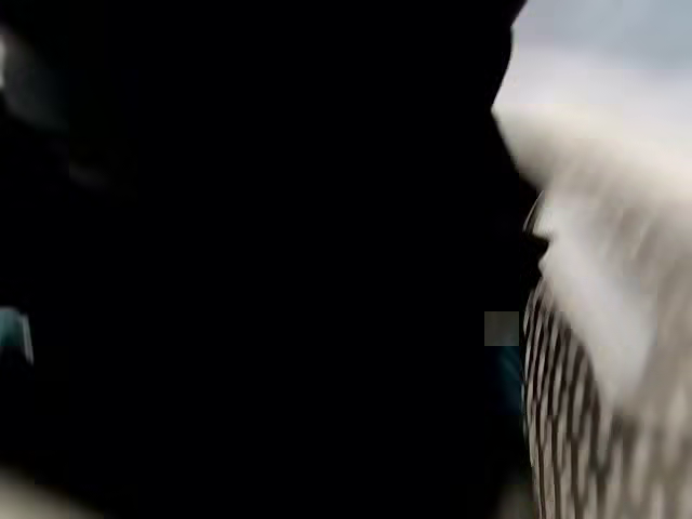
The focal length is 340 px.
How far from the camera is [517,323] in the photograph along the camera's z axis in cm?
14.2

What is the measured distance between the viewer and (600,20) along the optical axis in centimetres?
6.9

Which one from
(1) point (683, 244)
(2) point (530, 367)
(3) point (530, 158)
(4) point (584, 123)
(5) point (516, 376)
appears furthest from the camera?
(5) point (516, 376)

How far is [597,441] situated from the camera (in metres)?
0.048

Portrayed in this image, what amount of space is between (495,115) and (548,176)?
1.36 inches

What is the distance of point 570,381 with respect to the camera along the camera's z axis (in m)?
0.056

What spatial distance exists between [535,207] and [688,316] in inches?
1.98

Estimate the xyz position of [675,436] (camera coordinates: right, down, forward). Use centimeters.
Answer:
(4.0, 1.8, 3.9)

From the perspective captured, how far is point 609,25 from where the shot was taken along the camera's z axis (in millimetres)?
67

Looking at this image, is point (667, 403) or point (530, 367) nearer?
point (667, 403)

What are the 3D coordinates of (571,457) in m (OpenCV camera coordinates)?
(0.038, 0.028, 0.054)

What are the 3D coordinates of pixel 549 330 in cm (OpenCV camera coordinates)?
(4.3, 1.0, 6.7)

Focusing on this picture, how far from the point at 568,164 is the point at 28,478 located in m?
0.144

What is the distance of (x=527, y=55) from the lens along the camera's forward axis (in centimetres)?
9.1

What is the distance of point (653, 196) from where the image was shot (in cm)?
4.2

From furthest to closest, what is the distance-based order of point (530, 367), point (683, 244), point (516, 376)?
point (516, 376), point (530, 367), point (683, 244)

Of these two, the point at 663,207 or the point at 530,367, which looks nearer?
the point at 663,207

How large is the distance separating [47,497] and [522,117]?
193 millimetres

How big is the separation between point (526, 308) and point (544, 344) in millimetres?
10

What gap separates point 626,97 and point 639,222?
0.026 meters

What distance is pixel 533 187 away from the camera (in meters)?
0.090

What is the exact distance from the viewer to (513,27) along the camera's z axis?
0.100 meters

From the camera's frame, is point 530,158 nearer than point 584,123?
No
